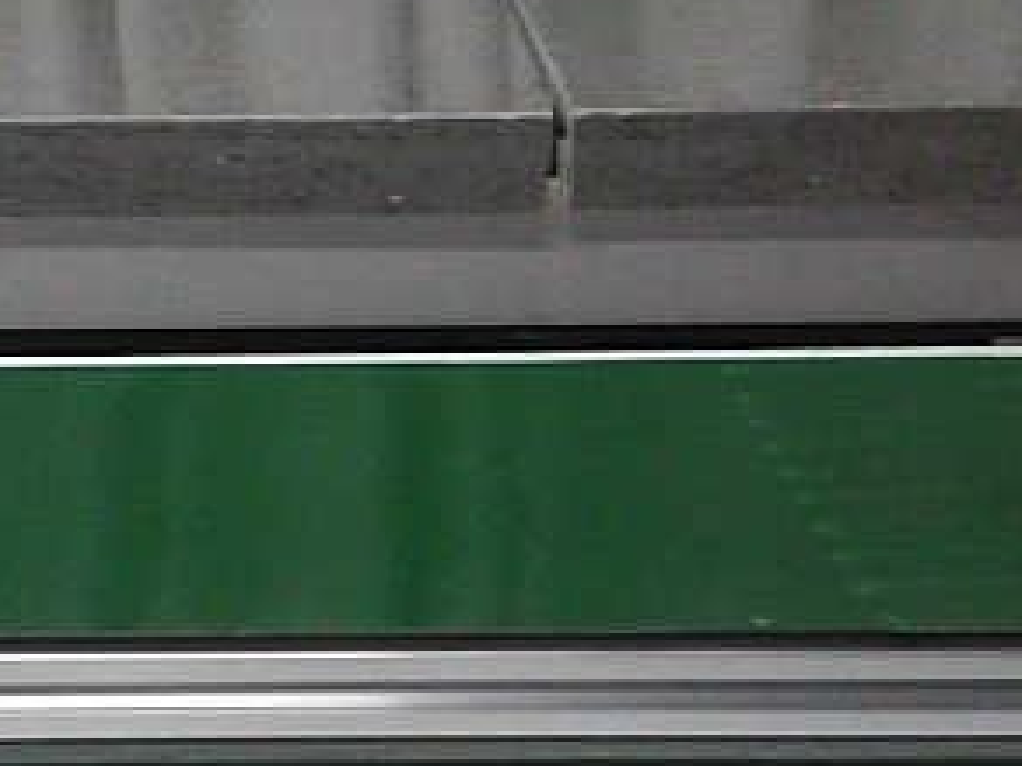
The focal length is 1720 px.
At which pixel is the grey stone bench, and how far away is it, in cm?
(782, 120), 63.4 cm
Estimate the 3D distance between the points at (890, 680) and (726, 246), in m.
0.36
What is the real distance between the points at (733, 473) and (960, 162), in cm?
30.3
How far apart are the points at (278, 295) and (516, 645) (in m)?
0.37
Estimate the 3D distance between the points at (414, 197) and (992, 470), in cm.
30.0
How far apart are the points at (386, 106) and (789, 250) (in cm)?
16.9
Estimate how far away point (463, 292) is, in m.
0.69
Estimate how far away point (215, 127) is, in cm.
64.4
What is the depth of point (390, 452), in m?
0.42
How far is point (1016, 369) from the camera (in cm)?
45.6
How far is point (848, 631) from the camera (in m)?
0.34
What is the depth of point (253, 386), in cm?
45.8
